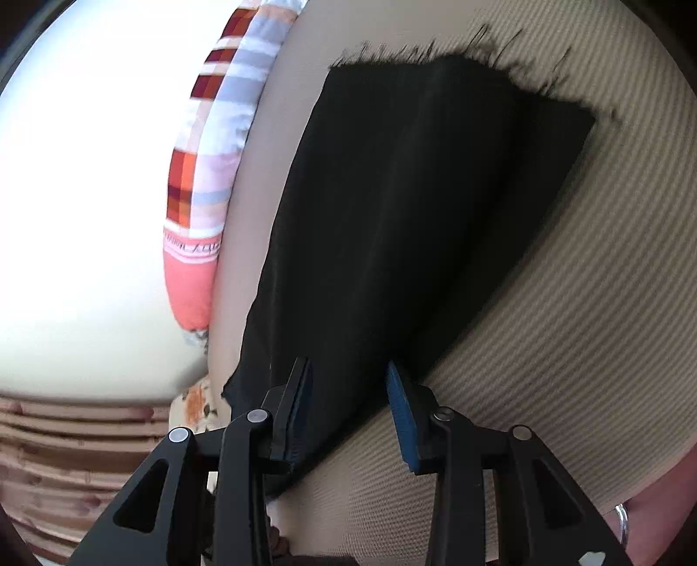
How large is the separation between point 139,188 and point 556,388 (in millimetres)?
733

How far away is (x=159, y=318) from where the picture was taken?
0.76 meters

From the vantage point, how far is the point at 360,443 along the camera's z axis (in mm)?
149

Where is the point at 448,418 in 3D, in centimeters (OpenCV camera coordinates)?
(3.3, 3.9, 7.5)

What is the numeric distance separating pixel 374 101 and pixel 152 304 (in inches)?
34.38

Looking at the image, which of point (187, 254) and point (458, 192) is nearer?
point (458, 192)

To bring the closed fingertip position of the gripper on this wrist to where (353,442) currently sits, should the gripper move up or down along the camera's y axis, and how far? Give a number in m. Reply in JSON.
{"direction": "down", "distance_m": 0.058}

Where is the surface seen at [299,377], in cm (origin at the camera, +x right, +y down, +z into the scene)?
(-1.9, 3.4, 10.5)

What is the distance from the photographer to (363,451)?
0.479 feet

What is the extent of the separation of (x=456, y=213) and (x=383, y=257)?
3.5cm

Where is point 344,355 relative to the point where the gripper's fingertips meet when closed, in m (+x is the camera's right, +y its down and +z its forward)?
(-0.002, -0.004, 0.010)

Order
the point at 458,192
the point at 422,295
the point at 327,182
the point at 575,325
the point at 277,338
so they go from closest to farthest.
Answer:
the point at 575,325
the point at 458,192
the point at 422,295
the point at 327,182
the point at 277,338

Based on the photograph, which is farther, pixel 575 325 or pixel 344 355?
pixel 344 355

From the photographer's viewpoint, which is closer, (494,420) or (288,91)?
(494,420)

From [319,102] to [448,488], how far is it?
229mm

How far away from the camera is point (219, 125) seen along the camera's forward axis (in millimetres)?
371

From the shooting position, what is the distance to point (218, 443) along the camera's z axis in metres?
0.07

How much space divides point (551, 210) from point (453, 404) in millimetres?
89

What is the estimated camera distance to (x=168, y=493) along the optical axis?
0.137 ft

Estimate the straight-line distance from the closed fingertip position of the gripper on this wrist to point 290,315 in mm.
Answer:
84

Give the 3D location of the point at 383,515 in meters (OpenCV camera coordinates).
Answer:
(0.025, 0.145, 0.131)

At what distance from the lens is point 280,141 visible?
0.28m

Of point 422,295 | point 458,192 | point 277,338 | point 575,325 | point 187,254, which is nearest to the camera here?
point 575,325

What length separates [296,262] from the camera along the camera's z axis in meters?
0.19

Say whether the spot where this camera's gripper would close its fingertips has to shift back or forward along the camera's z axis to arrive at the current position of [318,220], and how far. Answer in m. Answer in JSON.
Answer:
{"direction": "forward", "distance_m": 0.040}

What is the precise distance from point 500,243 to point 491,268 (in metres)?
0.01

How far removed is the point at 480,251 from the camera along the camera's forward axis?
9.4 cm
